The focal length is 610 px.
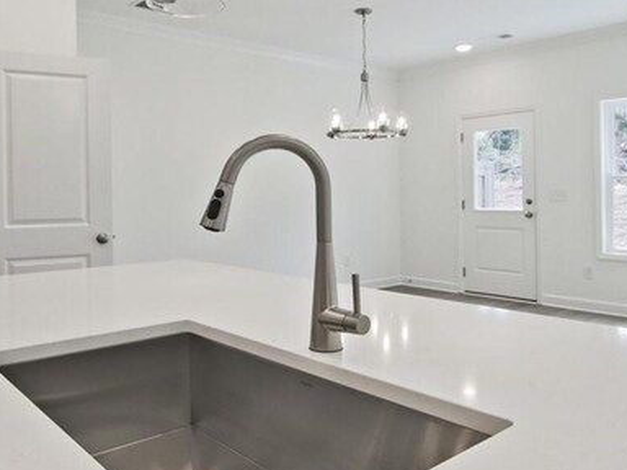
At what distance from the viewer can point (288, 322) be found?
136 cm

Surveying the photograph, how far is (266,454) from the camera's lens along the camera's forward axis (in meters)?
1.19

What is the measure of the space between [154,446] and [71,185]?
2.66m

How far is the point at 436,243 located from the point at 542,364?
641 cm

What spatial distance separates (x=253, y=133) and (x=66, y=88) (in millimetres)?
2693

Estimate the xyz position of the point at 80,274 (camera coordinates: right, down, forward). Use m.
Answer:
(-0.83, 0.14, 2.12)

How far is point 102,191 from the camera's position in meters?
3.72

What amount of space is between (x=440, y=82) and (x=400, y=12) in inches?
84.5

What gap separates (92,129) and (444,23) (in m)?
3.42

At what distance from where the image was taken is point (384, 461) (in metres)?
0.97

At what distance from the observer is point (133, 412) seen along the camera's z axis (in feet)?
4.26

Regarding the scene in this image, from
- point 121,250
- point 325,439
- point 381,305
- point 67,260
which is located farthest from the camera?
point 121,250

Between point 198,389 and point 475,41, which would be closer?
point 198,389

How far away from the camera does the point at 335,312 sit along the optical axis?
3.52ft

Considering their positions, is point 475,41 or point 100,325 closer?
point 100,325

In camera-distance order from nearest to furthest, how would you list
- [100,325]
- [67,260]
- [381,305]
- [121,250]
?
[100,325] < [381,305] < [67,260] < [121,250]

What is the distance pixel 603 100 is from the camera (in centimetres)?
589

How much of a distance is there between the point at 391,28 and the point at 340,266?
8.63ft

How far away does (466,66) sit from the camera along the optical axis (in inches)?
275

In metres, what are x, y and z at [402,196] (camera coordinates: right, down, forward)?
(1.11, -0.48, 7.71)

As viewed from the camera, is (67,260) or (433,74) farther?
(433,74)

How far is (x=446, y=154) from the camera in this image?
721 cm

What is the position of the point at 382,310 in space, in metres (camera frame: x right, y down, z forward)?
(0.17, 0.19, 1.51)
